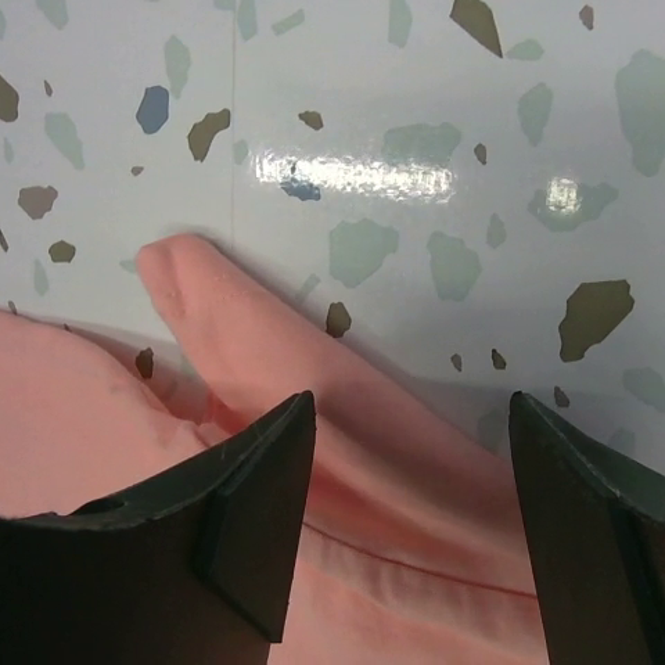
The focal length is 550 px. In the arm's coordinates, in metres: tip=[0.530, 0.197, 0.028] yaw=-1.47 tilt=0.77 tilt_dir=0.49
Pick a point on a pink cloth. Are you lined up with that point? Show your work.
Pink cloth: pixel (414, 568)
Going straight down, the gripper lands at: (425, 394)
Offset right in the picture ≈ 0.000 m
Offset up in the picture ≈ -0.051 m
Picture right, in the arm's axes = (cos(yaw), sin(yaw)) = (cos(-1.47), sin(-1.47)) = (0.101, -0.995)
Picture up, in the arm's axes = (-sin(yaw), cos(yaw)) = (0.995, 0.101)
Move = offset right × picture right + offset up × picture up = 0.000 × (0.101, -0.995) + (-0.051) × (0.995, 0.101) = (-0.051, -0.005) m
Target = tip + move = (0.530, 0.197) + (-0.051, -0.005) = (0.479, 0.192) m
Distance to move = √((-0.051)² + (-0.005)²) = 0.051 m
Lined up (within 0.02 m)? 0.051 ≥ 0.02, so no
